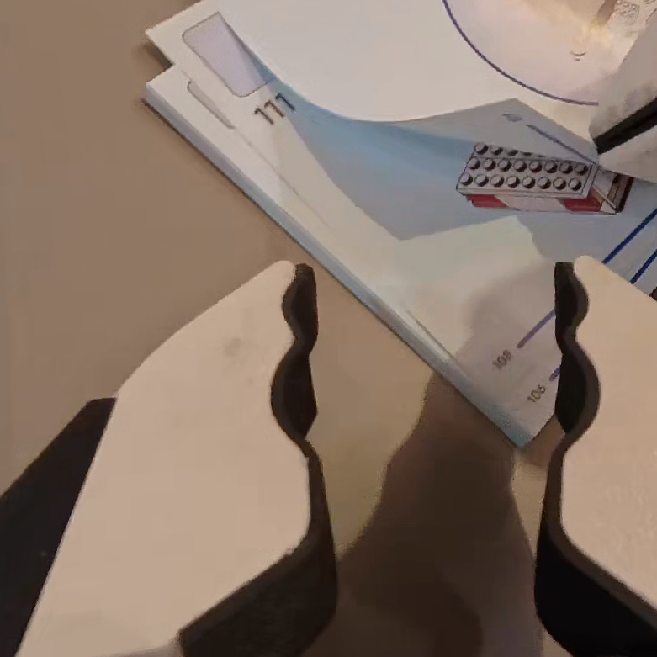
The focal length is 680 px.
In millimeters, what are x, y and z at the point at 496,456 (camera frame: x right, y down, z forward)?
(41, 30, 156)

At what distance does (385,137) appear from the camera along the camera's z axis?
0.576ft

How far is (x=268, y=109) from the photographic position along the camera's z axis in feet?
0.574

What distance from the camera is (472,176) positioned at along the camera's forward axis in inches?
6.81

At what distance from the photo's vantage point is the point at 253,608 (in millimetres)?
69

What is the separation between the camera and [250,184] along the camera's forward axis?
0.170 meters

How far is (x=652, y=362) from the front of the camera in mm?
91

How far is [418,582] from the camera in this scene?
0.488 feet

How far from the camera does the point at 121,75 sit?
17.9 cm

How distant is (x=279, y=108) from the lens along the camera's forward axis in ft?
0.575
